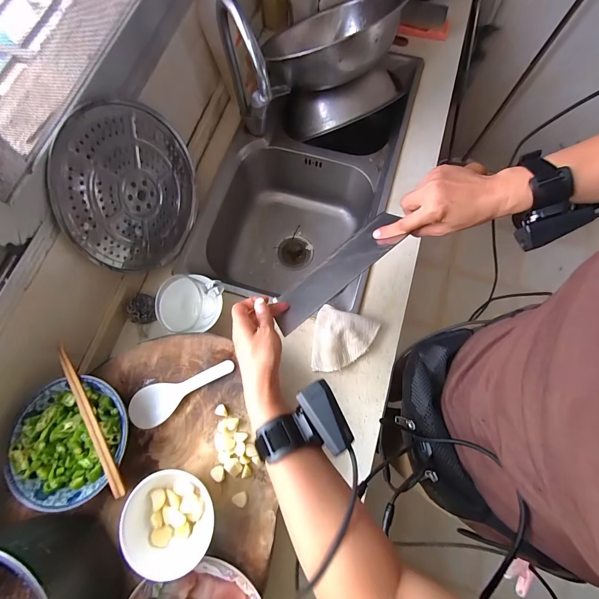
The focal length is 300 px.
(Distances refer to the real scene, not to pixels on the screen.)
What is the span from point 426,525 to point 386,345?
313 mm

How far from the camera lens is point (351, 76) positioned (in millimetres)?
647

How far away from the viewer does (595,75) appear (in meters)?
1.024

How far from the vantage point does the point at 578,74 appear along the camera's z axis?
1.035 m

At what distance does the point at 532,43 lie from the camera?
40.22 inches

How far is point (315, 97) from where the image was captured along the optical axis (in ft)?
2.398

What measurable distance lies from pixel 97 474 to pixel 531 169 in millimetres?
682

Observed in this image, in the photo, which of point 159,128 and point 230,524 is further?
point 159,128

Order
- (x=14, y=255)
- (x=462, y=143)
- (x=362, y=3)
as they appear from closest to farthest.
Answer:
(x=14, y=255), (x=362, y=3), (x=462, y=143)

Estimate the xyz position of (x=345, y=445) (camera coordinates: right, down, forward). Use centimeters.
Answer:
(4.4, 14.0, 28.9)

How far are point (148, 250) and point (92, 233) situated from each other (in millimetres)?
112

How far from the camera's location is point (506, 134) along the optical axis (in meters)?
1.280

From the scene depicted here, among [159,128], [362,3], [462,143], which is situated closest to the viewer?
[159,128]

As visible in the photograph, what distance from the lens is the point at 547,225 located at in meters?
0.341

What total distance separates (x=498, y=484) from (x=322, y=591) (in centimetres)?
22.5

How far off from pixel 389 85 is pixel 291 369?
72.2 centimetres

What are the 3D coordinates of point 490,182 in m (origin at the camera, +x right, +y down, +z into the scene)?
(0.216, -0.133, 0.341)

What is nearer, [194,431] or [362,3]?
[194,431]

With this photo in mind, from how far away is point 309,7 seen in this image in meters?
0.760

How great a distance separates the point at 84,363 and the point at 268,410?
44.8cm

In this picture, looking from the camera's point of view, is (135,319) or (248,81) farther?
(248,81)

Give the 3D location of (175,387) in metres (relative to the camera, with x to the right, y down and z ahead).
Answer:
(-0.200, 0.143, 0.484)

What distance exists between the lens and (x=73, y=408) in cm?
45.7
